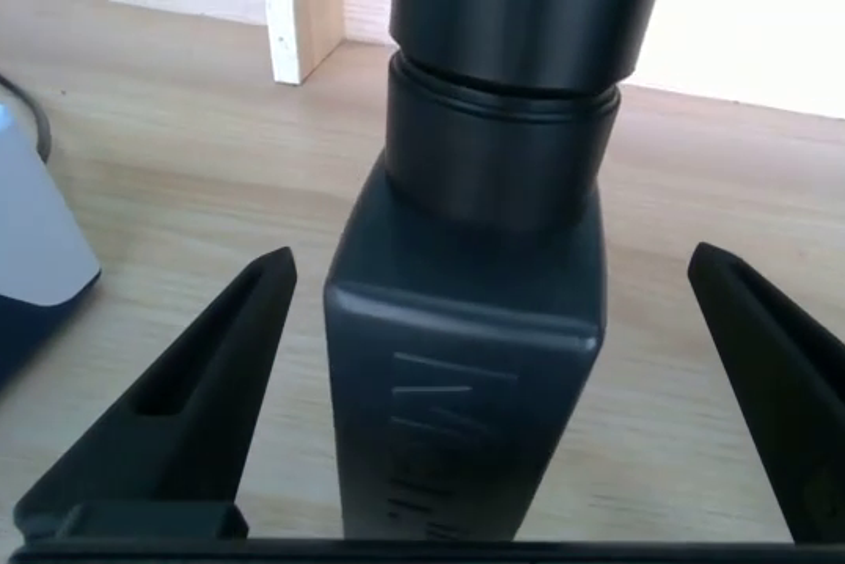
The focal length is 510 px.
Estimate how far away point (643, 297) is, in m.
0.220
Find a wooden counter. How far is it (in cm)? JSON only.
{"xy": [775, 187], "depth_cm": 31.2}
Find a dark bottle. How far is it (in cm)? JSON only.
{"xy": [468, 329], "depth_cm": 5.6}
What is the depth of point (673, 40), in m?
0.371
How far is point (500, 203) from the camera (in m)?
0.063
